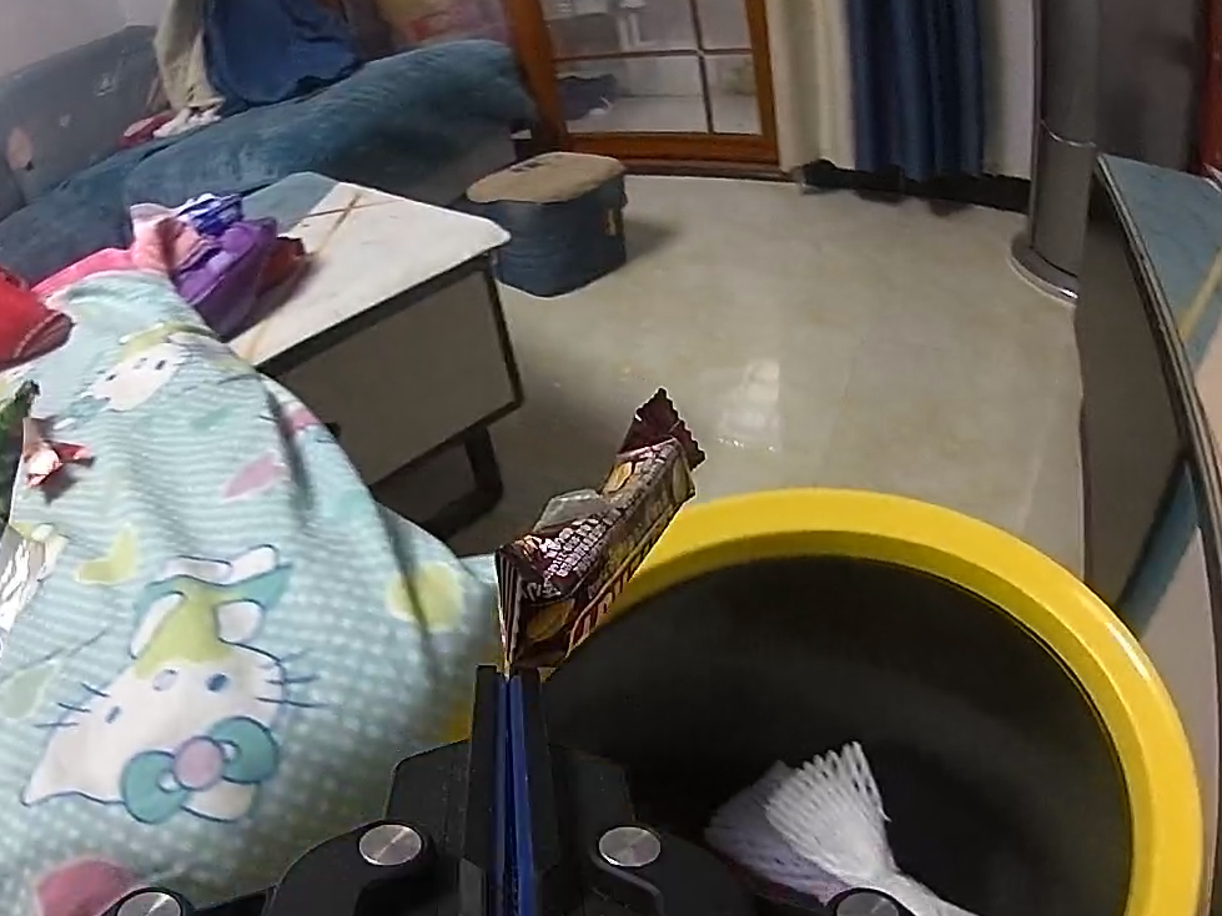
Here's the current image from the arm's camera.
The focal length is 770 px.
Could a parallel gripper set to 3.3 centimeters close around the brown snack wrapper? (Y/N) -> Y
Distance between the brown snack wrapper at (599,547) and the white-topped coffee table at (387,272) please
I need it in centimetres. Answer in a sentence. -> Taking depth into account, the brown snack wrapper and the white-topped coffee table are 76.5 centimeters apart.
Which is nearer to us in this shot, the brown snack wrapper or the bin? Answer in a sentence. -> Checking the brown snack wrapper against the bin, the one with less depth is the brown snack wrapper.
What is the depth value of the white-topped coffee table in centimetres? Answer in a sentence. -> The white-topped coffee table is at a depth of 83.8 centimeters.
